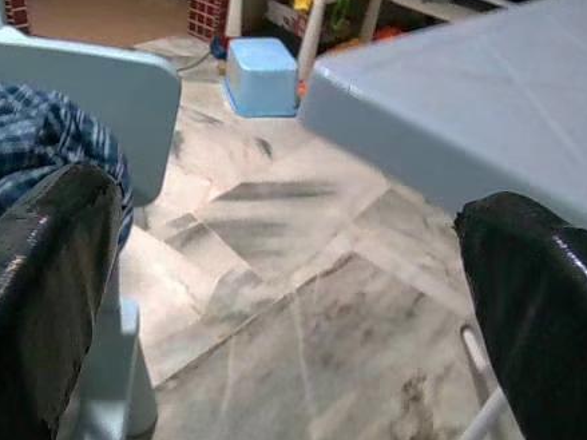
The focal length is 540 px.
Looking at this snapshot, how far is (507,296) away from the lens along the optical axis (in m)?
0.088

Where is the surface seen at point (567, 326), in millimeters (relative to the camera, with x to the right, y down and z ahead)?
(35, 14, 74)

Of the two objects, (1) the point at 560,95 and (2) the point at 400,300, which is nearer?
(1) the point at 560,95

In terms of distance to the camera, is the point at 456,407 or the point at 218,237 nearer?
the point at 456,407

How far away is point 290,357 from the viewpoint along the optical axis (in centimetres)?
102.2

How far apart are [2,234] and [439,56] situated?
39.0cm

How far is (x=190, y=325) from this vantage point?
1.032 metres

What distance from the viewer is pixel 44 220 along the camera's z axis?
72mm

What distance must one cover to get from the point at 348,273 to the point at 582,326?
1162 millimetres

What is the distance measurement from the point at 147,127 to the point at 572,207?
438mm

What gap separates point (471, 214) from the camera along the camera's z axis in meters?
0.097

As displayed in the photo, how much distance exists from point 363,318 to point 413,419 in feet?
0.727

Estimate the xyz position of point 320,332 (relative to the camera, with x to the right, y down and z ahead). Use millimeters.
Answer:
(51, 220, 1082)

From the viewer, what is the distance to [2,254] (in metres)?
0.064

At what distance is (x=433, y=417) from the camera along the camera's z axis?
98.5 centimetres

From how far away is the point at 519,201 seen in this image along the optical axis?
9.5cm

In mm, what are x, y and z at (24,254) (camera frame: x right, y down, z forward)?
(-33, 4, 65)

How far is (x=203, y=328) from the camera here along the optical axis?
1.033 m

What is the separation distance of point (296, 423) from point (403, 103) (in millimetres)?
725

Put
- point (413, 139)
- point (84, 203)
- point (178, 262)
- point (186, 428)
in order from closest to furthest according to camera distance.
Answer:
point (84, 203) < point (413, 139) < point (186, 428) < point (178, 262)

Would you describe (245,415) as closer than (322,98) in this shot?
No

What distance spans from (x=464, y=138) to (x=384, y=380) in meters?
0.794

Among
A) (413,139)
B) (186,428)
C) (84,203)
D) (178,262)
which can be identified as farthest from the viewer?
(178,262)
